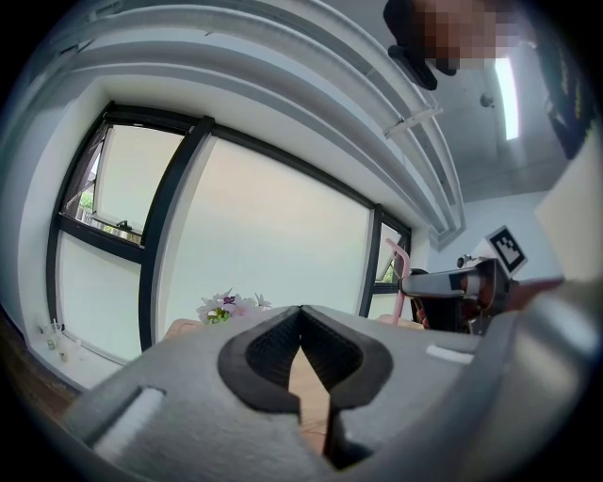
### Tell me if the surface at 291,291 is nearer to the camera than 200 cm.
Yes.

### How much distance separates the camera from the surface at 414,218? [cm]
The surface at 414,218 sits about 146.0 cm away.

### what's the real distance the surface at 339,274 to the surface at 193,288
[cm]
Somewhere around 107.0 cm.

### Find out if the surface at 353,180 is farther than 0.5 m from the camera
Yes.

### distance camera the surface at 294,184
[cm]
Roughly 100.9 cm from the viewpoint.

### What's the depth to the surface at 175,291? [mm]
629 mm, roughly.

